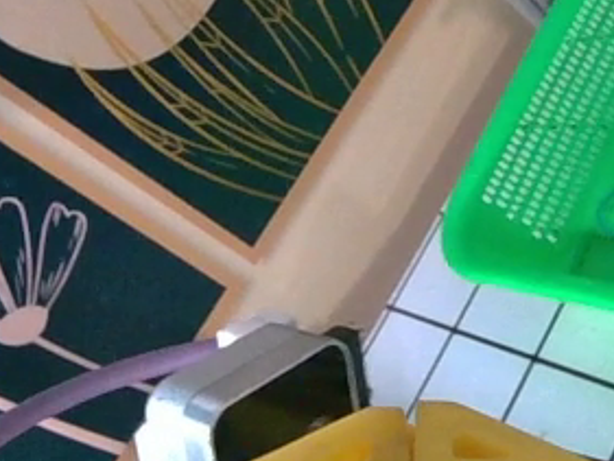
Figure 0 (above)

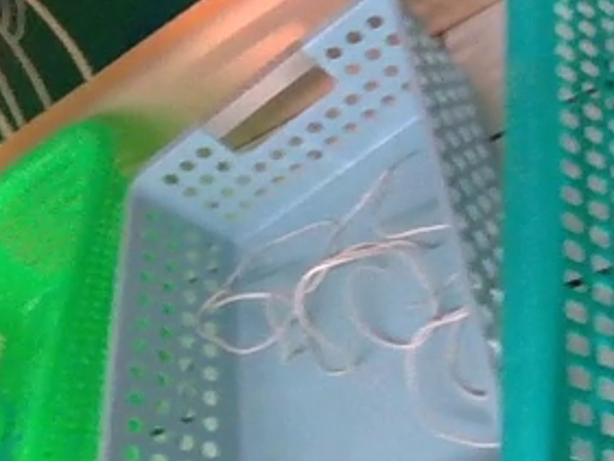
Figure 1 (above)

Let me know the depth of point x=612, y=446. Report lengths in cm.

25.1 cm.

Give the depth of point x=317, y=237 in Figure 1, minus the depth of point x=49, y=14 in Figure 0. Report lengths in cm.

-20.9 cm.

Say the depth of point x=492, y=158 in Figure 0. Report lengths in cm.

61.5 cm.

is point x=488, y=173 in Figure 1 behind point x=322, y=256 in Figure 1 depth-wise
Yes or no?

No.

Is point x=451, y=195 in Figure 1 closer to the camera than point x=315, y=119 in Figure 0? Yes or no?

Yes.

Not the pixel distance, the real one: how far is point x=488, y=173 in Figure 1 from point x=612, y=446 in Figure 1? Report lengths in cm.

18.0 cm.

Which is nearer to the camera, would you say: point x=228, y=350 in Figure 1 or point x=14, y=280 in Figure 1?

Point x=228, y=350 in Figure 1.

